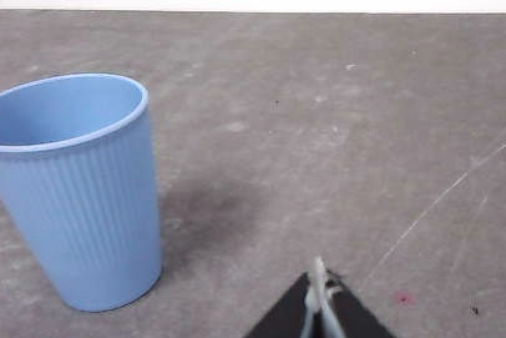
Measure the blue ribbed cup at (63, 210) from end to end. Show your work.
Actual size ≈ 12.4 cm
Opposite edges: (51, 77), (72, 306)
Apparent size = √((72 - 51)² + (306 - 77)²) = 230 px
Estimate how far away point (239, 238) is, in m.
0.350
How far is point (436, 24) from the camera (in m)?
0.683
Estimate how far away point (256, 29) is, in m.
0.700
